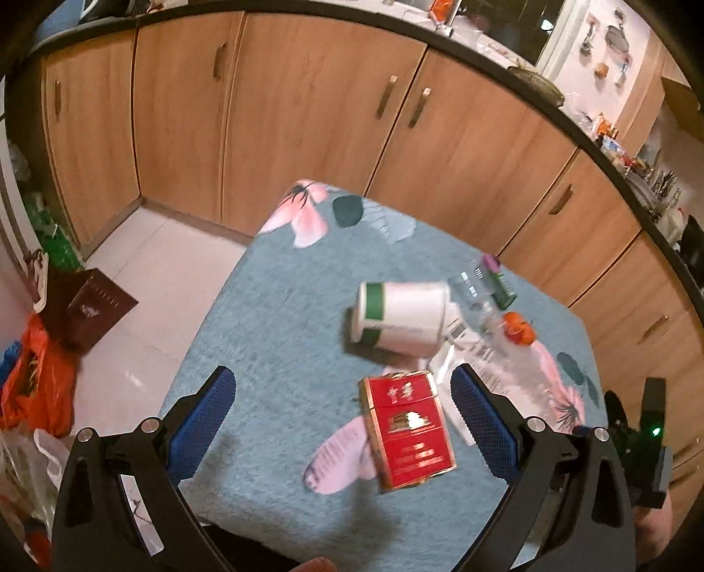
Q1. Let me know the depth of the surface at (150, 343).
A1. About 598 mm from the camera.

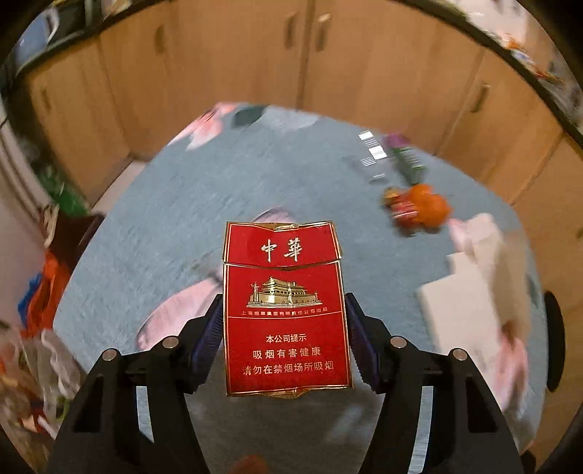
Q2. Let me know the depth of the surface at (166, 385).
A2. About 52 mm from the camera.

